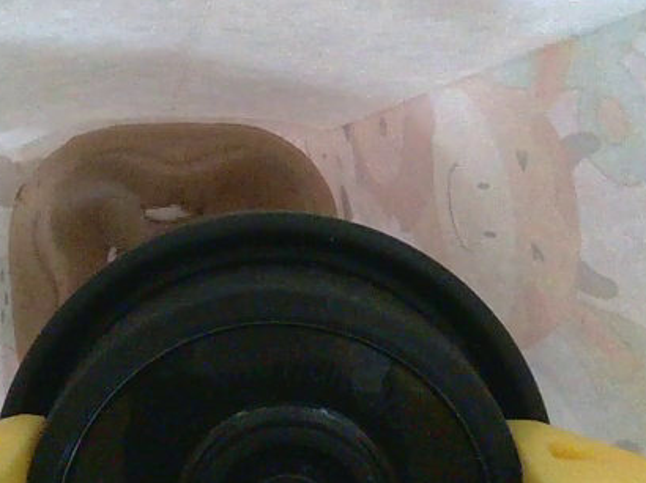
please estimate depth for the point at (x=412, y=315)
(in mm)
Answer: 90mm
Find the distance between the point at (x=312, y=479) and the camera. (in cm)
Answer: 8.7cm
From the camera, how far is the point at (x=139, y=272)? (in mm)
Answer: 94mm
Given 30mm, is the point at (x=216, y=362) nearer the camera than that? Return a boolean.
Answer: false
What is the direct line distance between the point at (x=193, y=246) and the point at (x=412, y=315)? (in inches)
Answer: 1.3in
